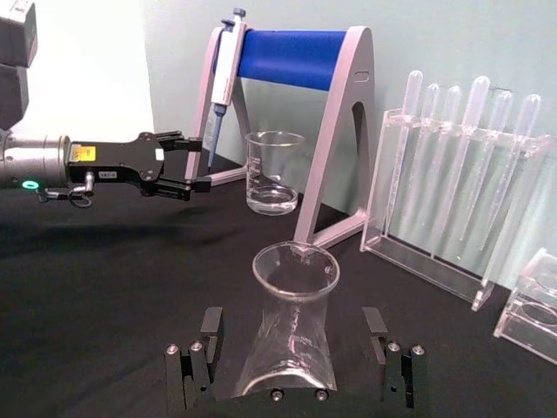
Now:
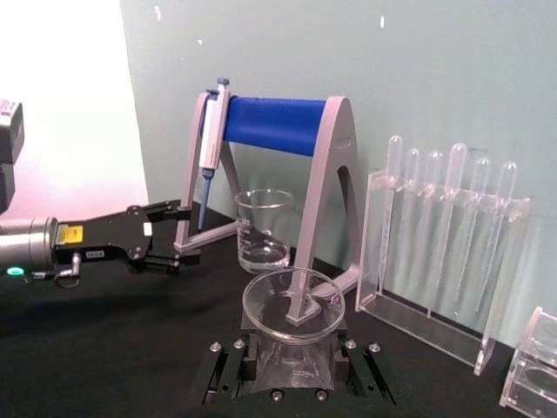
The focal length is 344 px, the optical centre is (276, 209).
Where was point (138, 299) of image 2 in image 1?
[148, 229]
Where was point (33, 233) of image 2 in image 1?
[47, 148]
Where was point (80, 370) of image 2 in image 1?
[93, 285]
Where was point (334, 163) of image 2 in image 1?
[350, 98]
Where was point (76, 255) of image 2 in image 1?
[89, 173]
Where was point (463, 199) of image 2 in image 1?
[480, 136]
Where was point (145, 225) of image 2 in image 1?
[157, 150]
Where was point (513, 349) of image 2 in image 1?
[510, 290]
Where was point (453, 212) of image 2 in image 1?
[468, 150]
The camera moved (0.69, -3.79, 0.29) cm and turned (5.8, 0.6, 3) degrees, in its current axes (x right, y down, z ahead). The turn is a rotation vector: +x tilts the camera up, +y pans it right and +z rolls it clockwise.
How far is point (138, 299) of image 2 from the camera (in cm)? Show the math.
Same point in image 1: (148, 229)
Lens distortion: small
Without the rotation = (148, 229) rotated by (-5.8, -0.6, -3) degrees = (144, 271)
Shift in y = 271 - 299 = -28 px
Pixels from centre = 271 - 209 = 62 px
Depth = (focal length * move down - pixels from centre * move ahead) / shift = (344 * (-3.79) - 62 * 0.29) / (-28) = (-1303.76 - 17.98) / (-28) = -1321.74 / (-28) = 47.2 cm
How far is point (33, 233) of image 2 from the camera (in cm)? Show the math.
Same point in image 1: (47, 148)
Lens distortion: small
Without the rotation = (47, 148) rotated by (-5.8, -0.6, -3) degrees = (42, 195)
Shift in y = 195 - 233 = -38 px
Pixels from centre = 195 - 209 = -14 px
Depth = (focal length * move down - pixels from centre * move ahead) / shift = (344 * (-3.79) - (-14) * 0.29) / (-38) = (-1303.76 - (-4.06)) / (-38) = -1299.7 / (-38) = 34.2 cm
